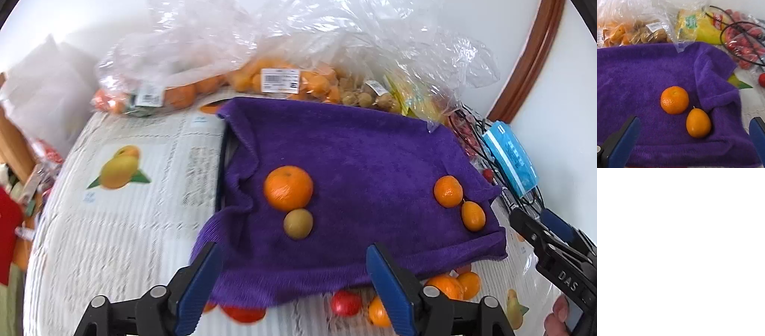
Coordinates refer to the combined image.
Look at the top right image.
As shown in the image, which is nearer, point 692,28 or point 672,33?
point 672,33

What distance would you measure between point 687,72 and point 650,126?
122mm

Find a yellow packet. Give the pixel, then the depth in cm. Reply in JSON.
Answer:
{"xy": [694, 25], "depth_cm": 32.7}

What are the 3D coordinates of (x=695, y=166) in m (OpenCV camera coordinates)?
(0.016, 0.105, 0.179)

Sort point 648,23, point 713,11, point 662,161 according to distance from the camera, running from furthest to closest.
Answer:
1. point 713,11
2. point 648,23
3. point 662,161

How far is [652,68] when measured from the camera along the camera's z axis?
0.298 meters

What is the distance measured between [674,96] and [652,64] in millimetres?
117

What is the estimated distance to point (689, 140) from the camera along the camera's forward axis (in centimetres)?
20.0

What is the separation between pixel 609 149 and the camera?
7.3cm

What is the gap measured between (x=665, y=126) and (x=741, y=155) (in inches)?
4.33

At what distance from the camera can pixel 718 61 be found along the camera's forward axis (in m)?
0.267

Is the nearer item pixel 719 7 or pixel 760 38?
pixel 760 38

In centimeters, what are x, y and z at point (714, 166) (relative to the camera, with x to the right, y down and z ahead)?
(4.0, 10.6, 17.7)

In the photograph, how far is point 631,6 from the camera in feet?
0.902

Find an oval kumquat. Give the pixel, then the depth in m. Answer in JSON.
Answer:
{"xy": [698, 123], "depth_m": 0.190}

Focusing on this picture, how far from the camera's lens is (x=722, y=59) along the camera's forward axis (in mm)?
274

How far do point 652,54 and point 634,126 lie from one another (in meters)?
0.223

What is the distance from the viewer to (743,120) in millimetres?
220

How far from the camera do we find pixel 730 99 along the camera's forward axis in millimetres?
189

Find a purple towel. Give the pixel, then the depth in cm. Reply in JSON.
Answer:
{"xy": [631, 76], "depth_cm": 28.4}
